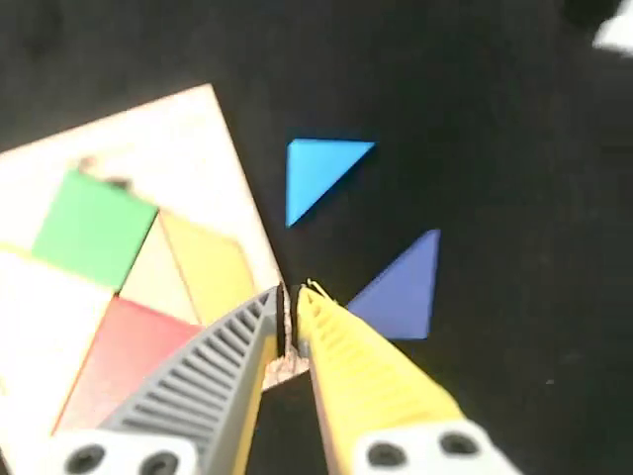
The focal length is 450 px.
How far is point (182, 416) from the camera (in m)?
0.080
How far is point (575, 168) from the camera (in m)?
0.215
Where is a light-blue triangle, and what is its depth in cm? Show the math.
Pixel: (316, 172)
Endpoints: (289, 142), (332, 186)
Size in the image = √((332 − 289)² + (186 − 142)²) = 62 px
Actual size ≈ 2.6 cm
Distance = focal length × actual size / size in the image = 450 × 2.6 / 62 = 18.9 cm
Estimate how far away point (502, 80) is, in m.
0.206
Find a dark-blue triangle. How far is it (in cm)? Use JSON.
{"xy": [402, 291], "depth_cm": 19.9}
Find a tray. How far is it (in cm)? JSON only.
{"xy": [188, 125], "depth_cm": 17.9}
